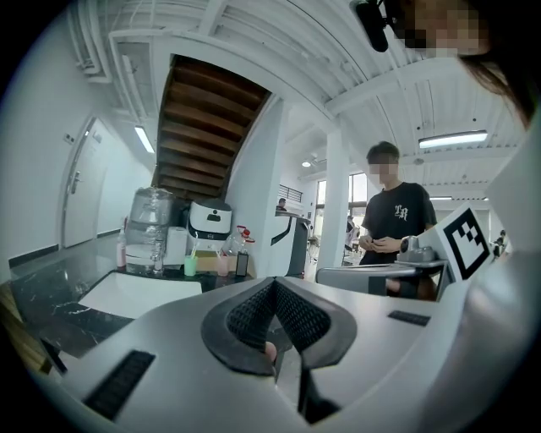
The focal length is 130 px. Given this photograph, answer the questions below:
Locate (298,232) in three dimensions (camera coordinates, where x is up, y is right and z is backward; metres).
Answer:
(-0.236, 0.358, -1.645)

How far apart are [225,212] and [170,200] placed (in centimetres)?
72.0

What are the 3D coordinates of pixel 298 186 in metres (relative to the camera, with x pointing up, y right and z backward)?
(1.356, 1.327, -6.056)

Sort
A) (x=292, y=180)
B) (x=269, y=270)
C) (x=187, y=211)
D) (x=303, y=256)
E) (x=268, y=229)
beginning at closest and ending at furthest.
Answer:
(x=268, y=229)
(x=269, y=270)
(x=303, y=256)
(x=187, y=211)
(x=292, y=180)

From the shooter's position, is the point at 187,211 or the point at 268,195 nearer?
the point at 268,195

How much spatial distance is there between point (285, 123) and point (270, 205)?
3.154 ft

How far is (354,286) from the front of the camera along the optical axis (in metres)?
0.101

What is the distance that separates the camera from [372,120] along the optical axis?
4.532ft

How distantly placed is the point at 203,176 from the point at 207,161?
1.091 feet

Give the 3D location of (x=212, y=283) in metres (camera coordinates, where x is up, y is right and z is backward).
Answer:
(-0.330, -0.279, -0.530)

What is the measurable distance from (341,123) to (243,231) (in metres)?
2.031

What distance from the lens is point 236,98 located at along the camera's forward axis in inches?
50.87

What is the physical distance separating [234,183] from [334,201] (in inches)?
67.92

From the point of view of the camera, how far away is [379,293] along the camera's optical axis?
0.086 metres

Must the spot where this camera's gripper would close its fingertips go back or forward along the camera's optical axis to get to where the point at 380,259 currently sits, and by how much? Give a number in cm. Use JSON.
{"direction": "forward", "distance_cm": 56.6}

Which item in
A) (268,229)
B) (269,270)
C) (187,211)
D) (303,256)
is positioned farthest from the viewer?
(187,211)

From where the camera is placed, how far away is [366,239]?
0.696 metres

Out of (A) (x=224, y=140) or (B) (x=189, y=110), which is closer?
(B) (x=189, y=110)

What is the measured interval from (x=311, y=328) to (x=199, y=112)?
84.24 inches

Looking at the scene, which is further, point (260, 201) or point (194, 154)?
point (194, 154)

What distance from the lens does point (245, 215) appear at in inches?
59.87

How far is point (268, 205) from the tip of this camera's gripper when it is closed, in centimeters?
103.1

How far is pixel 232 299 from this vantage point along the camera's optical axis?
66 millimetres

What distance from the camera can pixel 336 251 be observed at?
1355 millimetres

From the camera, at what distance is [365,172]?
8.125 ft

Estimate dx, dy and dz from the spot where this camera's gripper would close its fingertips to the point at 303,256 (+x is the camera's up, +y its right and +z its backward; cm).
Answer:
(-52.4, 41.9, -154.7)

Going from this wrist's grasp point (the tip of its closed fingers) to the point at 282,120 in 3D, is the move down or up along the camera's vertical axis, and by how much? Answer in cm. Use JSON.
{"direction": "up", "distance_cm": 109.4}
